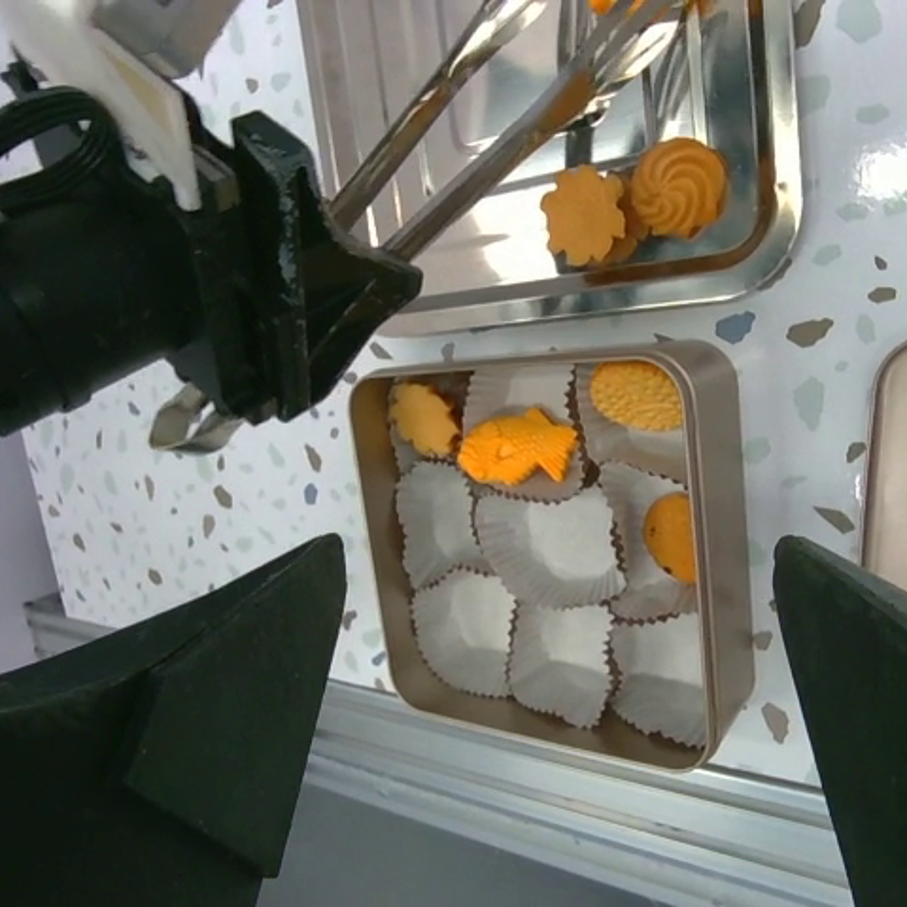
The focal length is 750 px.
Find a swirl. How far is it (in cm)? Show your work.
Position in the image: (677, 199)
Edge pixels: (679, 138), (679, 235)
Apparent span = 235 - 138 = 97 px
Actual span ≈ 3.9 cm
Distance from the camera = focal length × actual span / apparent span = 750 × 3.9 / 97 = 30.2 cm
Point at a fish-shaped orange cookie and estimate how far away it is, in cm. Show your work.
Position in the image: (505, 448)
Edge pixels: (515, 415), (520, 480)
Apparent span = √((520 - 515)² + (480 - 415)²) = 65 px
Actual span ≈ 3.2 cm
Distance from the camera = focal length × actual span / apparent span = 750 × 3.2 / 65 = 36.9 cm
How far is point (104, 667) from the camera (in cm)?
8.1
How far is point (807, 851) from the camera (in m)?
0.361
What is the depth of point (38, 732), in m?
0.063
